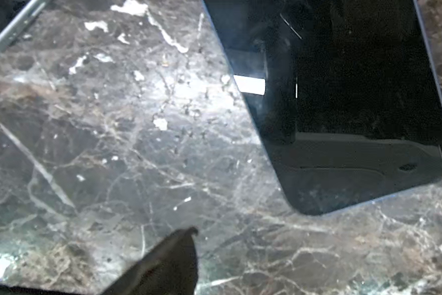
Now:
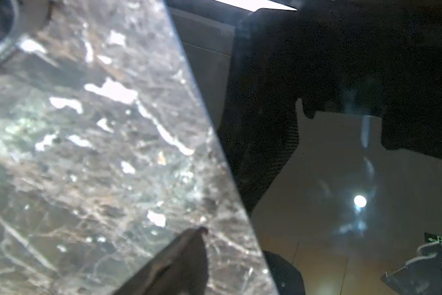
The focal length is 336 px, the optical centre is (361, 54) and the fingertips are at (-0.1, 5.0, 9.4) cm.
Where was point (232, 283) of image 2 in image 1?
[224, 182]
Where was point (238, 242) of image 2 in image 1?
[226, 133]
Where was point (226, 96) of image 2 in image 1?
out of view
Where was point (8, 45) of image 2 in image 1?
out of view
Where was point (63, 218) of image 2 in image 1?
[84, 141]
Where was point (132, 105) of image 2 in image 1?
[144, 16]
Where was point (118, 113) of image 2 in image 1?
[134, 25]
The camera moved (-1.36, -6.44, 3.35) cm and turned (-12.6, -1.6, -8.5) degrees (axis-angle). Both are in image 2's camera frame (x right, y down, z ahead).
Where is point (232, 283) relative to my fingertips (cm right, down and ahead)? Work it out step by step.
In image 1: (224, 182)
Lens distortion: small
Corrected for the turn = (224, 182) rotated by (12.6, 1.6, 8.5) degrees = (230, 83)
Shift in y = 83 − 283 = -200 px
Pixels from centre = 83 − 54 = 29 px
Depth = (focal length × move down − pixels from centre × move ahead) ÷ shift = (336 × (-6.44) − 29 × 3.35) ÷ (-200) = (-2163.84 − 97.15) ÷ (-200) = -2260.99 ÷ (-200) = 11.3 cm
Right of the camera ≈ -4.4 cm
Down from the camera ≈ 7.2 cm
Offset = (right, down, depth) − fingertips = (-4.4, 7.2, 11.3) − (-0.1, 5.0, 9.4) = (-4.3, 2.2, 1.9) cm
Between the fingers? no
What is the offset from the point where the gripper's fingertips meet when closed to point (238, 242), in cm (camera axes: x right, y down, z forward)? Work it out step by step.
In image 1: (226, 133)
Lens distortion: small
Corrected for the turn = (226, 133) rotated by (12.6, 1.6, 8.5) degrees = (235, 38)
Shift in y = 38 − 242 = -204 px
Pixels from centre = 38 − 54 = -16 px
Depth = (focal length × move down − pixels from centre × move ahead) ÷ shift = (336 × (-6.44) − (-16) × 3.35) ÷ (-204) = (-2163.84 − (-53.6)) ÷ (-204) = -2110.24 ÷ (-204) = 10.3 cm
Right of the camera ≈ -3.8 cm
Down from the camera ≈ 5.4 cm
Offset = (right, down, depth) − fingertips = (-3.8, 5.4, 10.3) − (-0.1, 5.0, 9.4) = (-3.7, 0.4, 0.9) cm
Between the fingers? maybe
